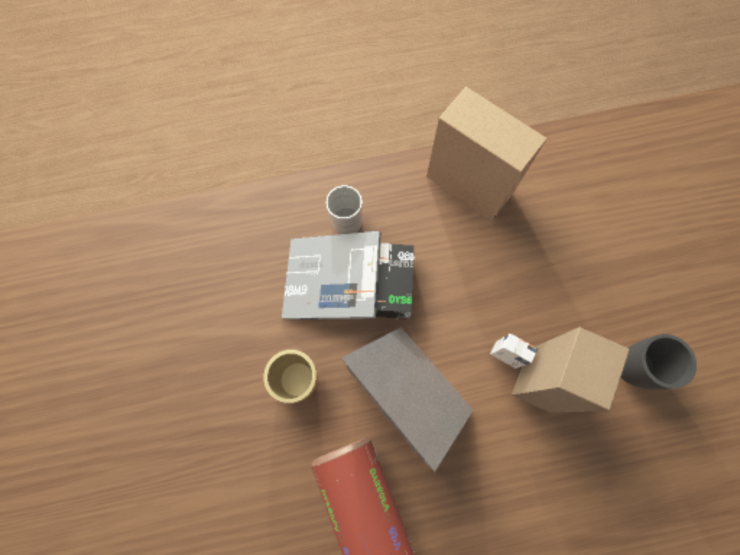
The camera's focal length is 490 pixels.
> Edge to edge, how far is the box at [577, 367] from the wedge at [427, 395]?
~47 mm
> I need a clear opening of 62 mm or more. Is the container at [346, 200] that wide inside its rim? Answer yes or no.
no
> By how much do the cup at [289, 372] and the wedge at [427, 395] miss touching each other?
~32 mm
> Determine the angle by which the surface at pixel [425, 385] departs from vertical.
~31°
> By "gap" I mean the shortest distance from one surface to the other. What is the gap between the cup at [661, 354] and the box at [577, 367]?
~51 mm
